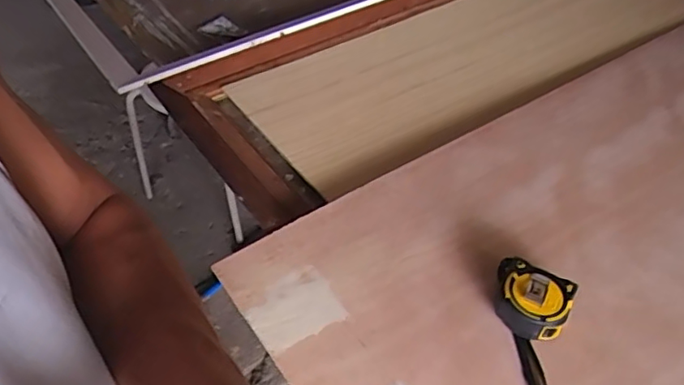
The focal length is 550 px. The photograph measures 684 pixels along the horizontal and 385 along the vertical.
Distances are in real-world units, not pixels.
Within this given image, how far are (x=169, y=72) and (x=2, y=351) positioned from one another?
2.386 ft

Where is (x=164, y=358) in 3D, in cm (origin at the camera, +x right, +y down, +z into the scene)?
(-8.0, 7.4, 24.5)

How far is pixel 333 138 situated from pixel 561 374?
1.445ft

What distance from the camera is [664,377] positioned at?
0.49 m

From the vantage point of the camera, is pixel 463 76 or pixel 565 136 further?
pixel 463 76

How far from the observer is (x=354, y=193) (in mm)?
673

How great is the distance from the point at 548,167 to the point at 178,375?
0.58 meters

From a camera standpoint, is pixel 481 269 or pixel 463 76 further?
pixel 463 76

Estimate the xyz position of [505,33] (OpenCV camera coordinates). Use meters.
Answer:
(0.303, -0.295, 1.008)

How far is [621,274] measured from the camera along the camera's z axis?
1.889 ft

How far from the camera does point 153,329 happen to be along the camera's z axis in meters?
0.26

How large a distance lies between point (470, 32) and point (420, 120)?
0.28m

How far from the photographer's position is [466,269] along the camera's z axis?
58.7cm

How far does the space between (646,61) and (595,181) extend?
352 mm

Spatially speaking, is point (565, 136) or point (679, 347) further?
point (565, 136)

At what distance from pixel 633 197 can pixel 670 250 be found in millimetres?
81

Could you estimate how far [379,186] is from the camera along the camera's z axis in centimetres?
67.8

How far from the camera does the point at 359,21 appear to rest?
98.1 centimetres

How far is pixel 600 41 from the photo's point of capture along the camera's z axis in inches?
40.44

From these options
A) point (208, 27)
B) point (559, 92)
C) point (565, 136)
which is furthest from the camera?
point (208, 27)

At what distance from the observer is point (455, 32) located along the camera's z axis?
39.91 inches

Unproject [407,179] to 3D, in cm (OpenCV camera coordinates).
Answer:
(8.4, -1.6, 69.2)

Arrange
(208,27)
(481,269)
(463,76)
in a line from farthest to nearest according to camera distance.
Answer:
(208,27) > (463,76) > (481,269)
